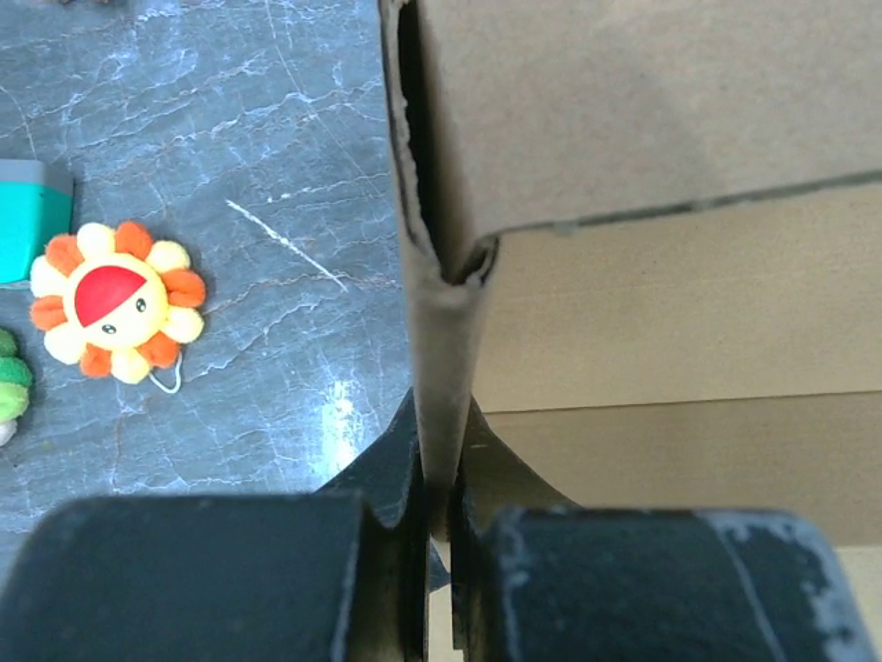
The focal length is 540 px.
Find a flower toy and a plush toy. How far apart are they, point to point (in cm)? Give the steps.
Flower toy: at (120, 295), depth ≈ 21.5 cm
Plush toy: at (17, 378), depth ≈ 22.6 cm
Gap across the image ≈ 6.1 cm
Depth gap = 22.6 − 21.5 = 1.1 cm
Total distance = √(gap across the image² + depth gap²) = √(6.1² + 1.1²) = 6.2 cm
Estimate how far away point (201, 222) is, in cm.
23.8
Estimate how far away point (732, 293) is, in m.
0.178
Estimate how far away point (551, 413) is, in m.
0.219
